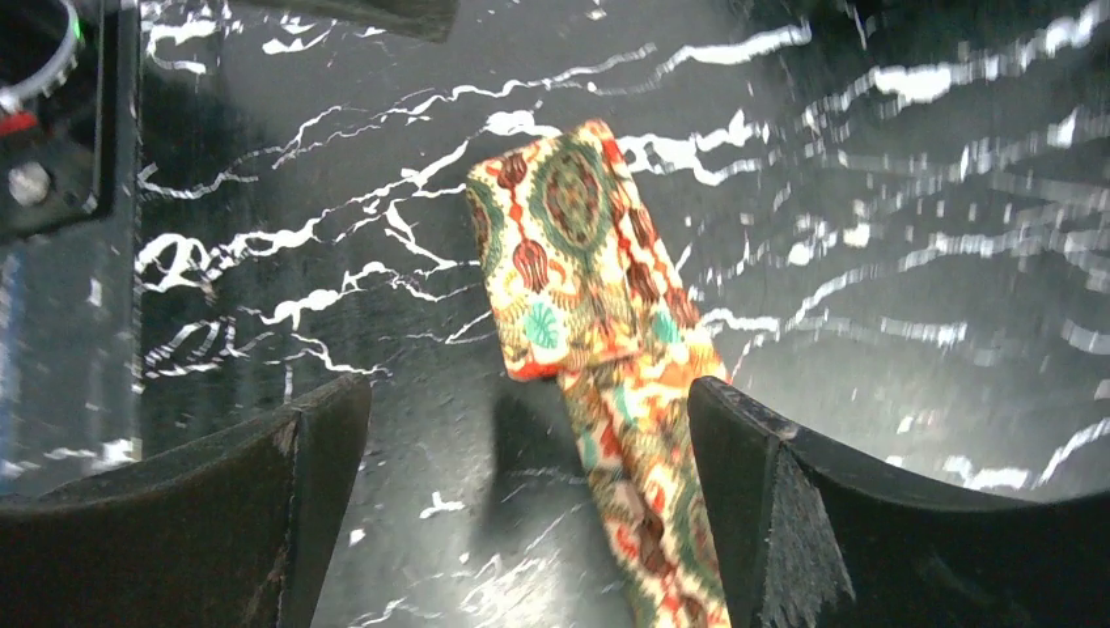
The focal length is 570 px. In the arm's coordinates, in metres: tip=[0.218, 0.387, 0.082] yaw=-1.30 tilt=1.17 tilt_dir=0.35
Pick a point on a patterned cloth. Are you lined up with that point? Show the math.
Patterned cloth: pixel (594, 313)
Going straight down, the gripper lands at: (563, 417)
Error right in the image ≈ 0.016 m
Error up in the image ≈ 0.028 m
Image right, in the arm's axes = (cos(yaw), sin(yaw)) = (cos(-1.30), sin(-1.30)) = (0.267, -0.964)
Image up, in the arm's axes = (-sin(yaw), cos(yaw)) = (0.964, 0.267)
Move = error right × image right + error up × image up = 0.016 × (0.267, -0.964) + 0.028 × (0.964, 0.267) = (0.031, -0.008) m
Target = tip + move = (0.218, 0.387) + (0.031, -0.008) = (0.249, 0.379) m
Length of the move = √(0.031² + (-0.008)²) = 0.032 m
Lined up (within 0.02 m)? 0.032 ≥ 0.02, so no
